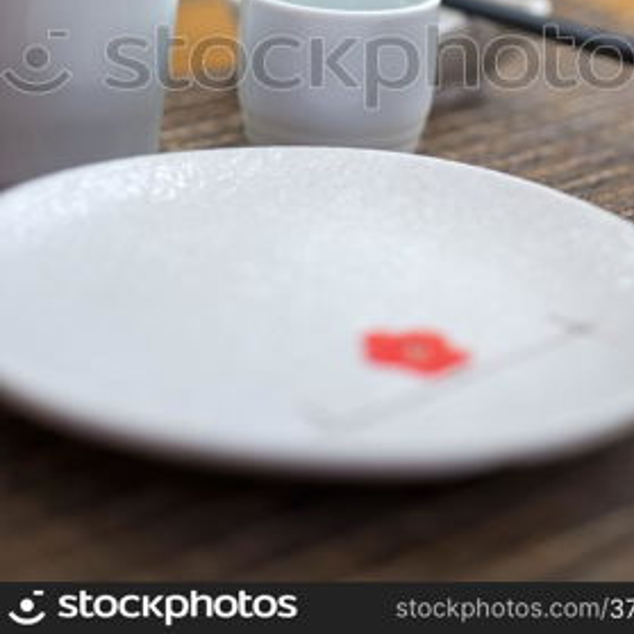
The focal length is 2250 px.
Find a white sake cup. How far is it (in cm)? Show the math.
Pixel: (337, 55)
Edges: (242, 60), (435, 51)
Apparent size = sqrt((435 - 242)^2 + (60 - 51)^2) = 193 px
Actual size: about 4.9 cm
Distance = focal length * actual size / apparent size = 2250 * 4.9 / 193 = 57.1 cm
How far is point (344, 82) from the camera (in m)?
0.561
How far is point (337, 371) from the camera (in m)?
0.442
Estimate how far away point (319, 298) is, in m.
0.470
